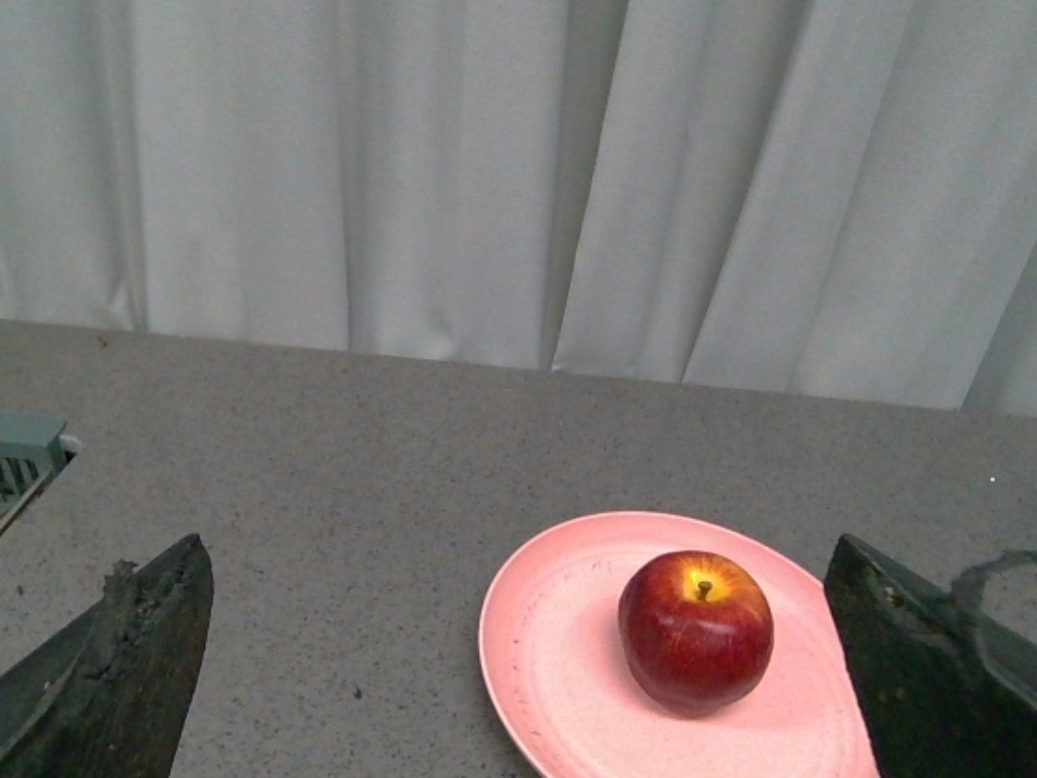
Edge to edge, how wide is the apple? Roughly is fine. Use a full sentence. The estimated width of the apple is 77 millimeters.
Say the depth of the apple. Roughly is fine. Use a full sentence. Along the camera's viewing axis, the apple is 369 millimeters out.
